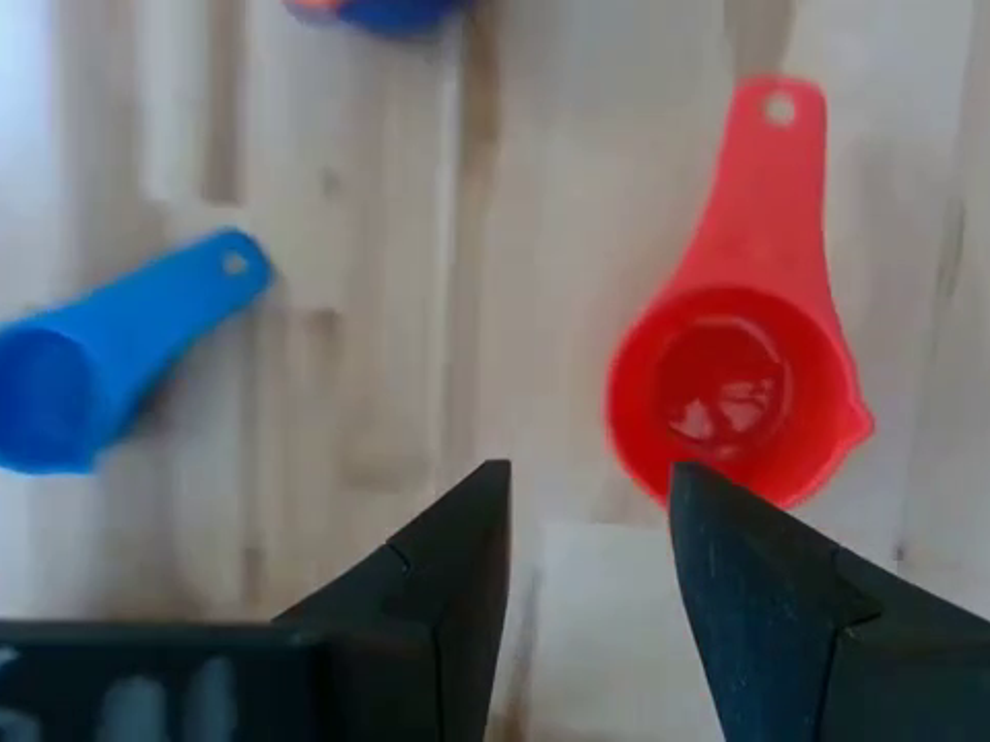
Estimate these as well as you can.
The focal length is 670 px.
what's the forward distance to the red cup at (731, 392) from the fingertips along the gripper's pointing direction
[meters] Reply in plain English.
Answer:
That'd be 0.128 metres.
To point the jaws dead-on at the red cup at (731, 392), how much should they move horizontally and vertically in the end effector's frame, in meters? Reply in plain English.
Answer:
Move 0.059 metres right and 0.032 metres down.
